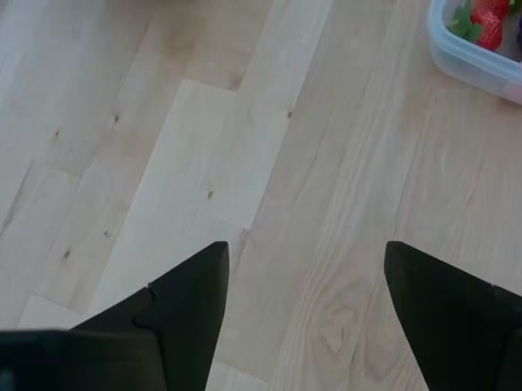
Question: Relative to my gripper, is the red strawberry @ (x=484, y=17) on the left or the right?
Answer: Right

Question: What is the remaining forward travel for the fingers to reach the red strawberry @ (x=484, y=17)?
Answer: 16.9 cm

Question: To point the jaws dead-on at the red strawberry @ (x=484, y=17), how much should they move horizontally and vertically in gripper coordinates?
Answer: Right by 13.0 cm and up by 9.0 cm

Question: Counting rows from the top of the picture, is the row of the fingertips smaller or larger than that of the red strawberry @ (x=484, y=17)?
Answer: Larger

